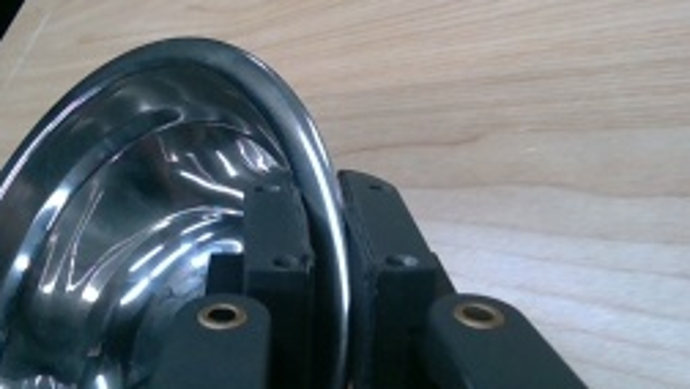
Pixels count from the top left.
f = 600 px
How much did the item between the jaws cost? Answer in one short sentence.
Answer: I can't tell its price from the photo.
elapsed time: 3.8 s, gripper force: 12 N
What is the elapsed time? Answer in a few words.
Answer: 3.8 s
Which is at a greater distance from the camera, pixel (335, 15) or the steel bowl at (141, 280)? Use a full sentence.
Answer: Comparing pixel (335, 15) with the steel bowl at (141, 280), the object at greater depth is pixel (335, 15).
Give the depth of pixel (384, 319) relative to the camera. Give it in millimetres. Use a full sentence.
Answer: The estimated depth of pixel (384, 319) from the camera is 80 mm.
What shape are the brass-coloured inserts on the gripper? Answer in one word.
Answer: Round
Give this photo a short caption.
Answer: Gripper holding a shiny metal bowl
